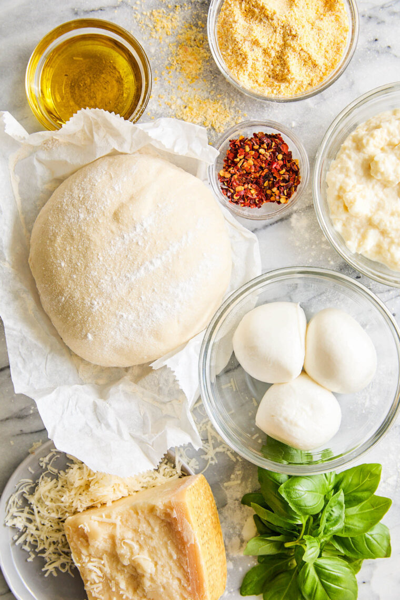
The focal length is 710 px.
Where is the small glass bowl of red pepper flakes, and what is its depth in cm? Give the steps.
Pixel: (259, 170)
Endpoints: (248, 218), (271, 121)
Apparent size = sqrt((271 - 248)^2 + (218 - 121)^2) = 100 px
Real size ≈ 7.9 cm
Distance from the camera = focal length * real size / apparent size = 710 * 7.9 / 100 = 56.1 cm
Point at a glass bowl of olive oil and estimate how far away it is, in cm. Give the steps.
Pixel: (87, 72)
Endpoints: (25, 80), (149, 65)
Apparent size = sqrt((149 - 25)^2 + (80 - 65)^2) = 125 px
Real size ≈ 9.9 cm
Distance from the camera = focal length * real size / apparent size = 710 * 9.9 / 125 = 56.2 cm
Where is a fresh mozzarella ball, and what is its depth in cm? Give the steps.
Pixel: (339, 352)
Endpoints: (320, 311), (357, 391)
Apparent size = sqrt((357 - 320)^2 + (391 - 311)^2) = 88 px
Real size ≈ 6.2 cm
Distance from the camera = focal length * real size / apparent size = 710 * 6.2 / 88 = 50.0 cm
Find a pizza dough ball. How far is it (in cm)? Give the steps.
Pixel: (130, 259)
Endpoints: (105, 365), (153, 157)
Apparent size = sqrt((153 - 105)^2 + (365 - 157)^2) = 213 px
Real size ≈ 15.4 cm
Distance from the camera = focal length * real size / apparent size = 710 * 15.4 / 213 = 51.3 cm
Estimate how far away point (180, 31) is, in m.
0.565
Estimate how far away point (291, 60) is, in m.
0.536
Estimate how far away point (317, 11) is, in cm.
54.3
